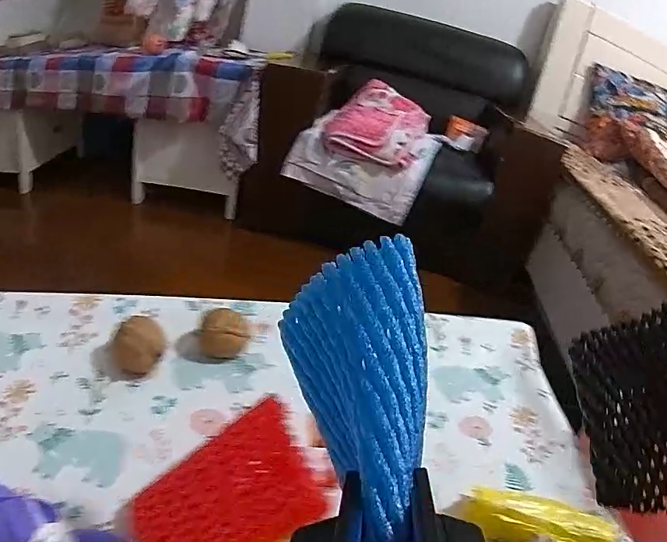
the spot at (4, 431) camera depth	0.23 m
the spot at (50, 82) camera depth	1.35 m
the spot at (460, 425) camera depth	0.31 m
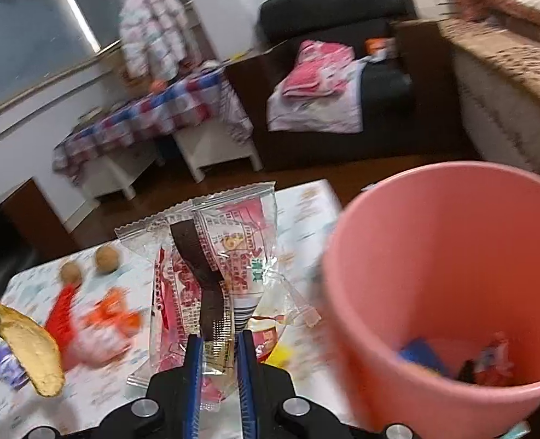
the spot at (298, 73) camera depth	1.30 m
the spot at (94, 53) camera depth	2.18 m
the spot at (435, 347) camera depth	0.35 m
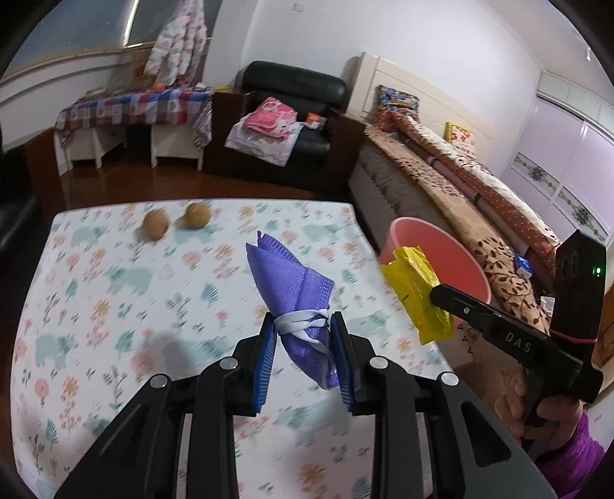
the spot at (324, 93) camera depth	1.47 m
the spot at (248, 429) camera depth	0.15 m
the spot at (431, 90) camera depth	1.47 m
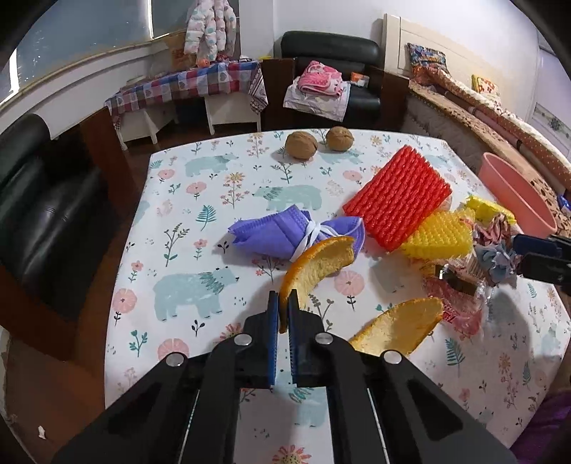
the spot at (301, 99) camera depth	1.09 m
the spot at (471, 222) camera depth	0.13 m
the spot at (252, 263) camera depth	0.16 m
